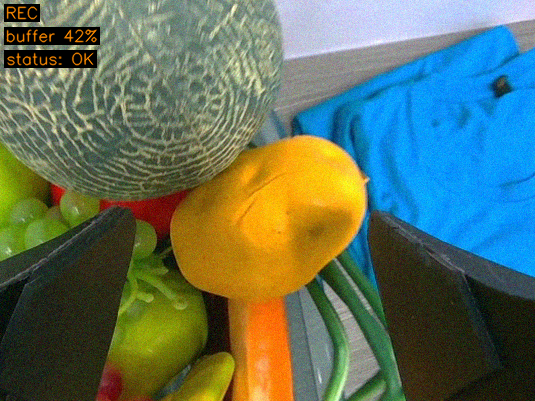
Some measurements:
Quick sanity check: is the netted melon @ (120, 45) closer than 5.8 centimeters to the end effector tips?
nope
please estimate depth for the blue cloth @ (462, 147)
32.3 centimeters
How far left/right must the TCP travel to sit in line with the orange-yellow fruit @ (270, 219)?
right by 0.7 centimeters
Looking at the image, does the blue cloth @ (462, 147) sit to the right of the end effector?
yep
